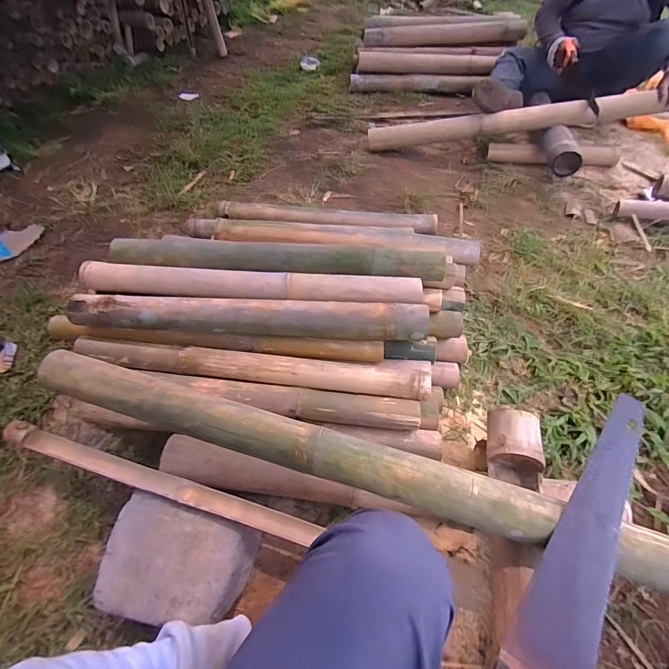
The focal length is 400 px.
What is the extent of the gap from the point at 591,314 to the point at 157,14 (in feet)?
7.339

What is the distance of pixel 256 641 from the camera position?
331 mm

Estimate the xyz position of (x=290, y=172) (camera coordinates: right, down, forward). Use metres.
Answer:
(-0.167, -0.609, 1.465)

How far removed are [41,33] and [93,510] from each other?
1716 millimetres

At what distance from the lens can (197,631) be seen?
0.407m

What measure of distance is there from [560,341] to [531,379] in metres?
0.162

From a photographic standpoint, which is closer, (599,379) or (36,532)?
(36,532)

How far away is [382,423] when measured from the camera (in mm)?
721

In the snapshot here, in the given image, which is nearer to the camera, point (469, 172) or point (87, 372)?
point (87, 372)

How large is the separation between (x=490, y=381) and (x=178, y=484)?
0.725 metres

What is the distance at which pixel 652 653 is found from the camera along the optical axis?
2.211ft

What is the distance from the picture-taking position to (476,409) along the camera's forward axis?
921 millimetres

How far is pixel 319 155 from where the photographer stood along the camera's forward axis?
5.045ft

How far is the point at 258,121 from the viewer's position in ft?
5.491

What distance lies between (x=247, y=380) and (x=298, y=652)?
0.486 m

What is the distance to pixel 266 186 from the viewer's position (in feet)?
4.619

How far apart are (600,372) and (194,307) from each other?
959 mm

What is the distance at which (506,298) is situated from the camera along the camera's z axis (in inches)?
45.27

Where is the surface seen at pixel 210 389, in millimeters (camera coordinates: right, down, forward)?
(-232, 101, 729)

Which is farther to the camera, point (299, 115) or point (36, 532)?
point (299, 115)

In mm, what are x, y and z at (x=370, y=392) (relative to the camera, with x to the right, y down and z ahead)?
(65, 104, 729)

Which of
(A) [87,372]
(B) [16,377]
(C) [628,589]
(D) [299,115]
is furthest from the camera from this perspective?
(D) [299,115]

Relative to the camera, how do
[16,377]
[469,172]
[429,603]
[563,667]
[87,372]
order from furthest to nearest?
[469,172]
[16,377]
[87,372]
[563,667]
[429,603]
